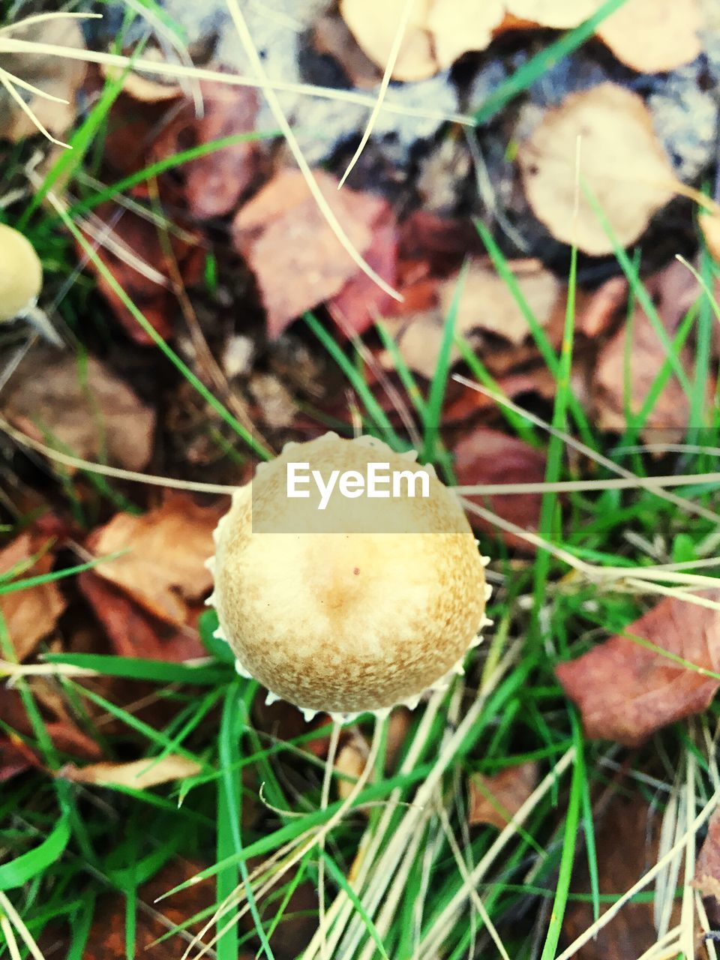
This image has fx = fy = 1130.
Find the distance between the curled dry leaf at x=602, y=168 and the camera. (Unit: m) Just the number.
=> 0.272
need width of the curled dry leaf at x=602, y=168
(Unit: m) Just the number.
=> 0.041
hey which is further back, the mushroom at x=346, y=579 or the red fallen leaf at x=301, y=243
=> red fallen leaf
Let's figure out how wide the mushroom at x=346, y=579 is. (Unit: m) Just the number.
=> 0.052
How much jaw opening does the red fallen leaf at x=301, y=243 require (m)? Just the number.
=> 0.041
